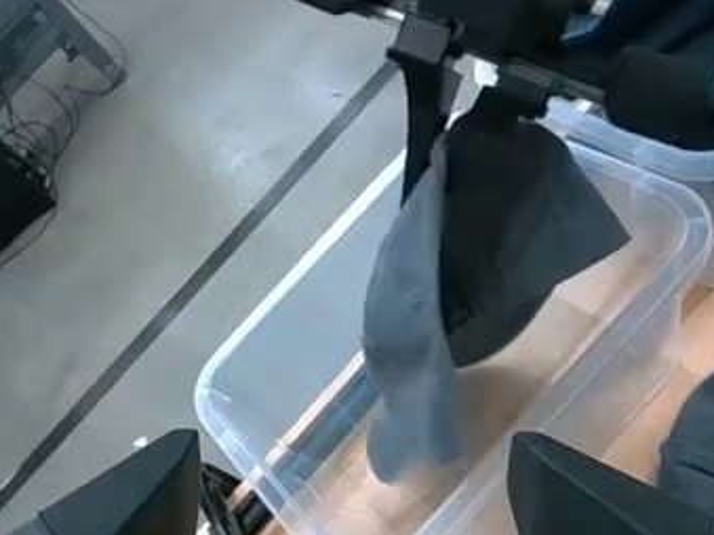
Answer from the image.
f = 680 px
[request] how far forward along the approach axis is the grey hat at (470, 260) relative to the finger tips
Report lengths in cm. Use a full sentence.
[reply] Only counting the approach direction, the grey hat at (470, 260) is forward of the fingertip plane by 20.7 centimeters.
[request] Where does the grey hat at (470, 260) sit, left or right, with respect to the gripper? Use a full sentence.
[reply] To grasp the grey hat at (470, 260), the jaws have to slide right.
